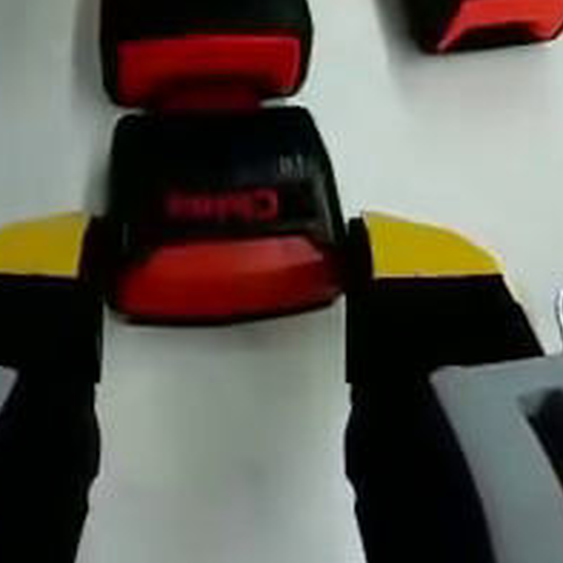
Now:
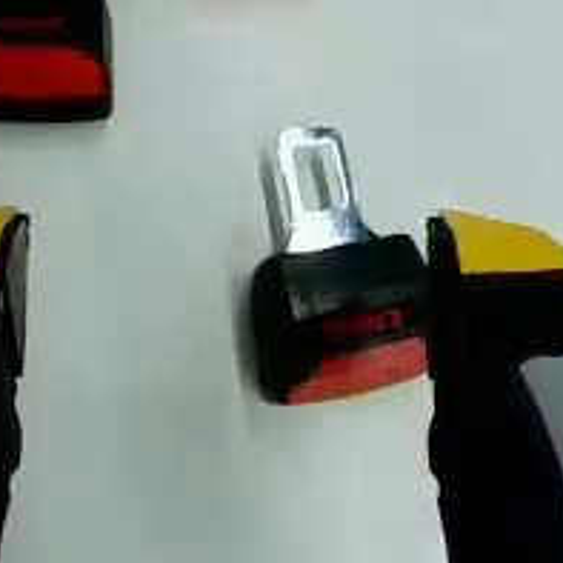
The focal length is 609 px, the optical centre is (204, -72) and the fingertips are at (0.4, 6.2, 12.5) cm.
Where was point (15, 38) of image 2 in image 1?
[204, 230]
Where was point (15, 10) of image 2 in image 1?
[191, 172]
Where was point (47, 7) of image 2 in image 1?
[231, 155]
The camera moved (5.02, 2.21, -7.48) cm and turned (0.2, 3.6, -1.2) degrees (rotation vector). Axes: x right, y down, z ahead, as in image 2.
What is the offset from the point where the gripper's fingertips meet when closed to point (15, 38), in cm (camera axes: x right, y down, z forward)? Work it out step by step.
Match in image 1: (204, 230)
Lens distortion: noticeable, but triangulation still works here
Corrected for the turn = (204, 230) rotated by (-0.2, -3.6, 1.2) degrees = (159, 233)
Disparity in y = 233 - 38 = 195 px
Pixels from centre = 233 - (-72) = 305 px
Depth = (focal length * move down - pixels from centre * move ahead) / disparity = (609 * 2.21 - 305 * (-7.48)) / 195 = (1345.89 - (-2281.4)) / 195 = 3627.29 / 195 = 18.6 cm
Right of the camera ≈ -6.0 cm
Down from the camera ≈ 3.5 cm
From the fingertips = (right, down, depth) - fingertips = (-6.0, 3.5, 18.6) - (0.4, 6.2, 12.5) = (-6.4, -2.7, 6.1) cm
Is that point where the fingertips would close? no
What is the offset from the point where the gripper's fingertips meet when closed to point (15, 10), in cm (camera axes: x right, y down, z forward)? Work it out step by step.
Match in image 1: (191, 172)
Lens distortion: noticeable, but triangulation still works here
Corrected for the turn = (191, 172) rotated by (-0.2, -3.6, 1.2) degrees = (147, 175)
Disparity in y = 175 - 10 = 165 px
Pixels from centre = 175 - (-72) = 247 px
Depth = (focal length * move down - pixels from centre * move ahead) / disparity = (609 * 2.21 - 247 * (-7.48)) / 165 = (1345.89 - (-1847.56)) / 165 = 3193.45 / 165 = 19.4 cm
Right of the camera ≈ -6.3 cm
Down from the camera ≈ 2.7 cm
From the fingertips = (right, down, depth) - fingertips = (-6.3, 2.7, 19.4) - (0.4, 6.2, 12.5) = (-6.7, -3.5, 6.9) cm
Is that point where the fingertips would close? no
